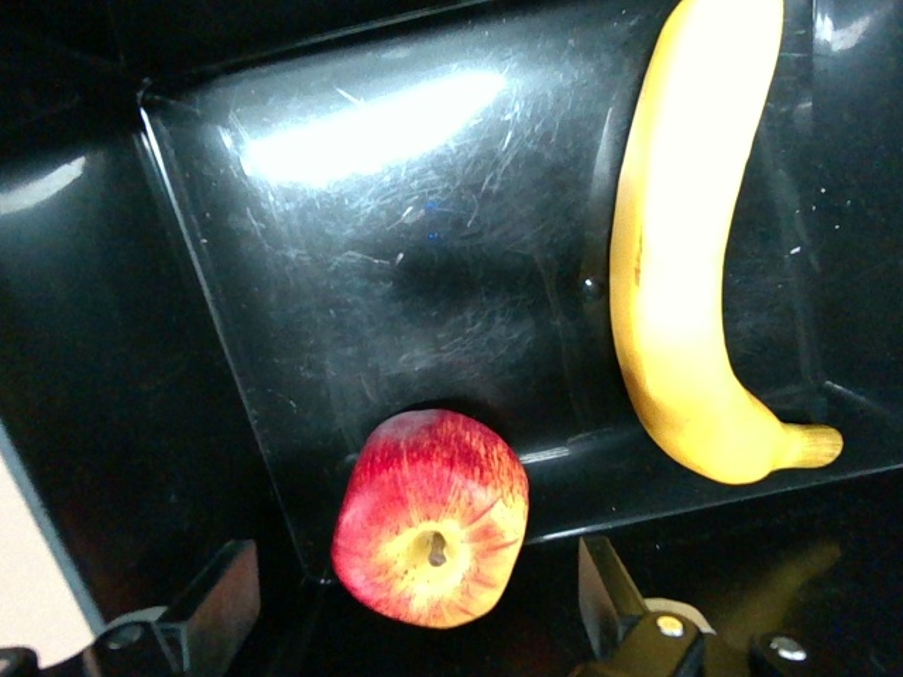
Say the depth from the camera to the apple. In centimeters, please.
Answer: 17.6
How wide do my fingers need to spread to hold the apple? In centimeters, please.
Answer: 6.0
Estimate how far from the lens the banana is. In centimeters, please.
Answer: 16.8
